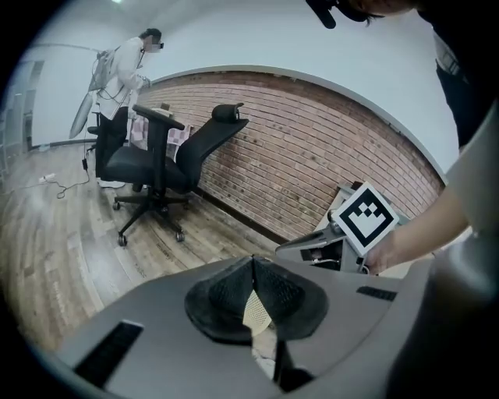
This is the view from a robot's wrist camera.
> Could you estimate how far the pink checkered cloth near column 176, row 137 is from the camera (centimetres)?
105.4
